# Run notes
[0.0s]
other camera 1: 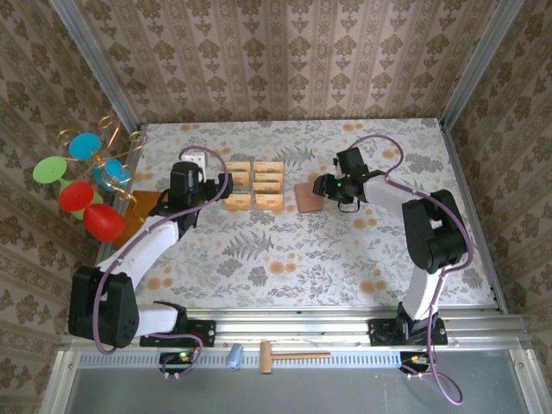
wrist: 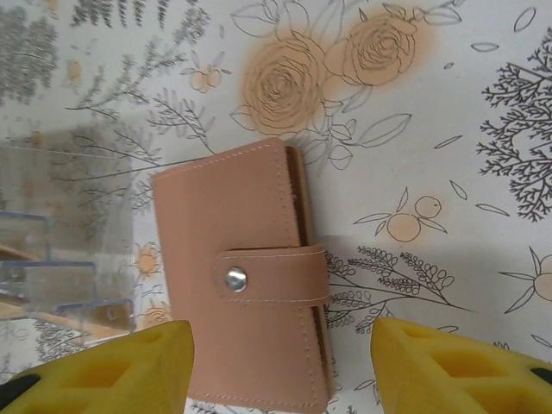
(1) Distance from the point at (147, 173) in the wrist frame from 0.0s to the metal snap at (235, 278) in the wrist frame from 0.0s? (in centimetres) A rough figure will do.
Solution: About 9 cm.
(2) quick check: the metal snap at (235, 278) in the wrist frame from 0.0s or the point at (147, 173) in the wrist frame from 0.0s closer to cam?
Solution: The metal snap at (235, 278) in the wrist frame from 0.0s.
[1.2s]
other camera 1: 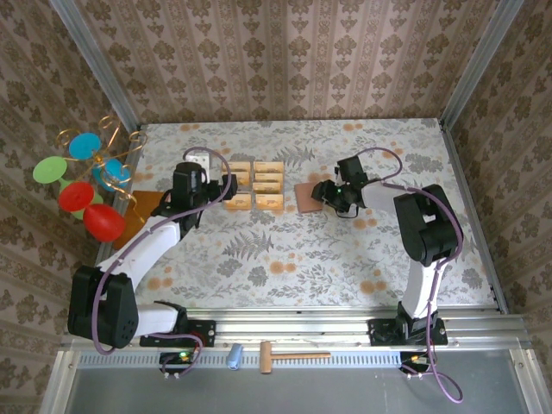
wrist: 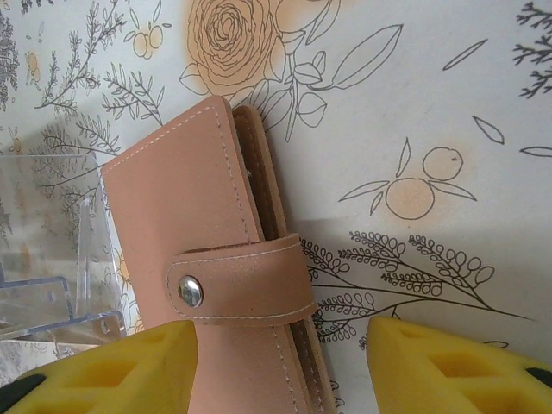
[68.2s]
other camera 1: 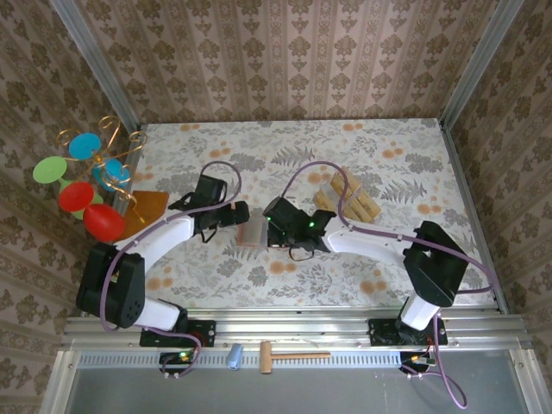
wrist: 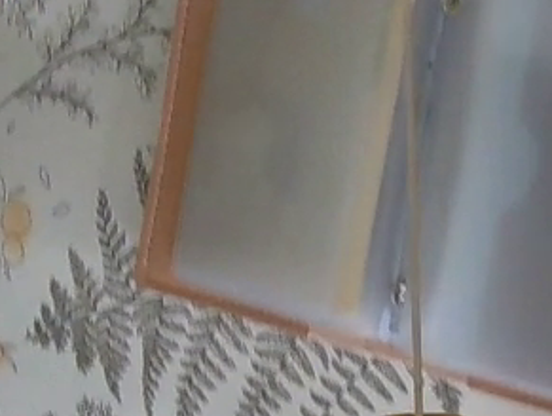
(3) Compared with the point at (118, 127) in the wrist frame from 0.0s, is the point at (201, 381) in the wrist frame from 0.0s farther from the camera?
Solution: No.
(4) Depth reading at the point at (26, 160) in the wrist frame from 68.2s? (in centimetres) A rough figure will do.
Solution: About 25 cm.
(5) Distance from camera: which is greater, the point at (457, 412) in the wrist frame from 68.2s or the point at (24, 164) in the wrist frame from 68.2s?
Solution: The point at (24, 164) in the wrist frame from 68.2s.
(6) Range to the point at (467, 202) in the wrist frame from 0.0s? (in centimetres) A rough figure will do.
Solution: About 11 cm.
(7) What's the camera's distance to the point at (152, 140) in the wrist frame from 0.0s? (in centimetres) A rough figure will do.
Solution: About 18 cm.
